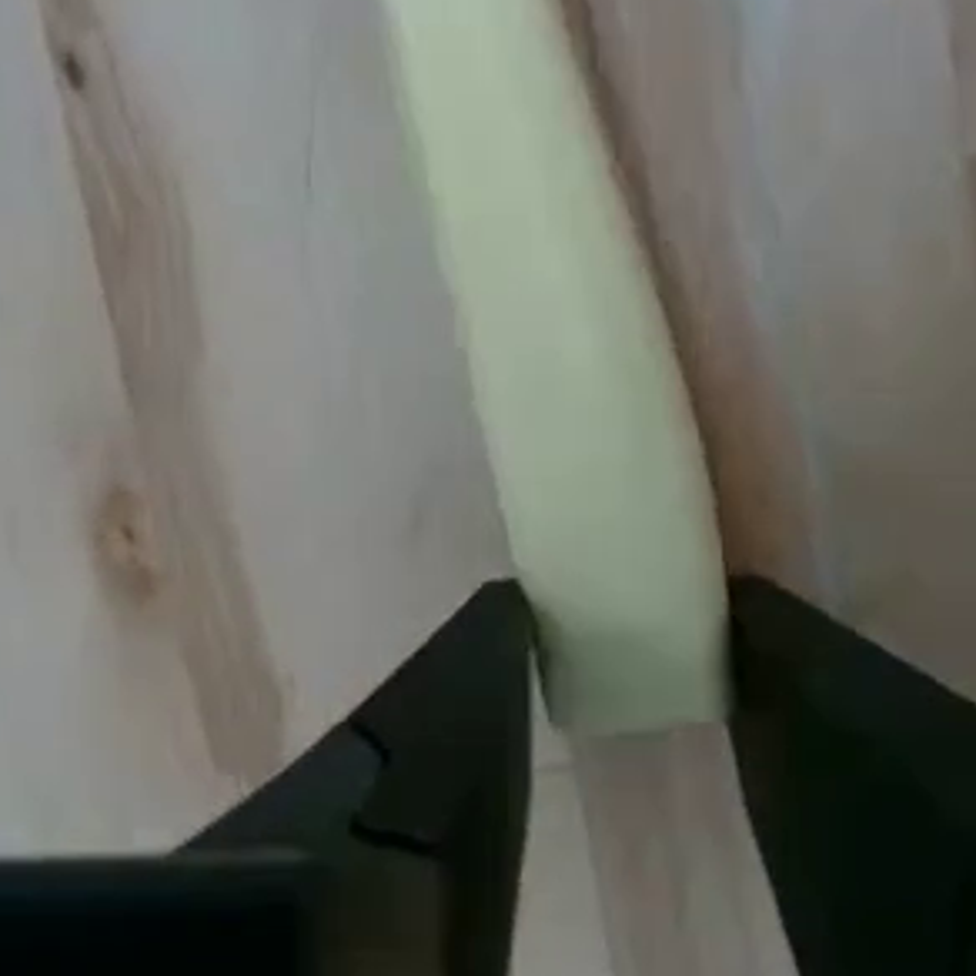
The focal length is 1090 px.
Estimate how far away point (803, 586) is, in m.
0.10
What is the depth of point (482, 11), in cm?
9.1
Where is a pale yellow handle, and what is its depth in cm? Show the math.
Pixel: (586, 416)
Endpoints: (450, 285), (631, 240)
Apparent size = sqrt((631 - 450)^2 + (285 - 240)^2) = 187 px
True size: about 1.6 cm
Depth = focal length * true size / apparent size = 1090 * 1.6 / 187 = 9.3 cm
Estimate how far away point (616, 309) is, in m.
0.09
